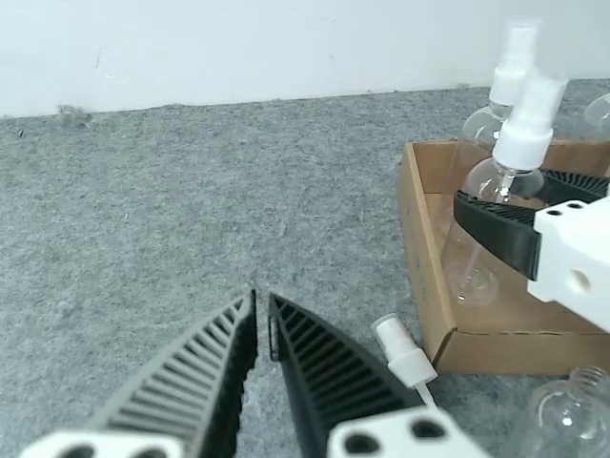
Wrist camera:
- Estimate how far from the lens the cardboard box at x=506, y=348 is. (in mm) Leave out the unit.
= 245
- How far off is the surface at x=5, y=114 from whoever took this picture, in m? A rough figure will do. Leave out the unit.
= 0.48
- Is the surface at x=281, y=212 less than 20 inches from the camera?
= Yes
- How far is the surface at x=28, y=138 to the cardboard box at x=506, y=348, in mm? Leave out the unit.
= 485
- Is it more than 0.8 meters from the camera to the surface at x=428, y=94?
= No
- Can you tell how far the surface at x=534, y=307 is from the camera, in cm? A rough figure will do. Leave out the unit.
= 30
